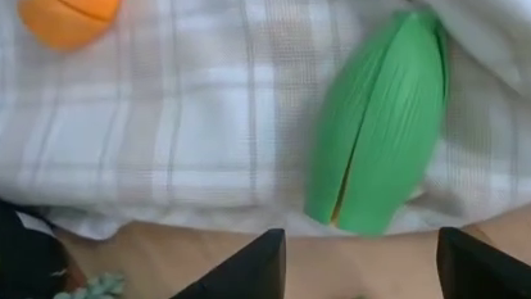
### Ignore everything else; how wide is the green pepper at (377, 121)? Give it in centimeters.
About 4.8 cm across.

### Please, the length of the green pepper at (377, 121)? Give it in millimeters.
Roughly 87 mm at its longest.

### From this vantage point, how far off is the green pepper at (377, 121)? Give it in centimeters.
14.9 cm.

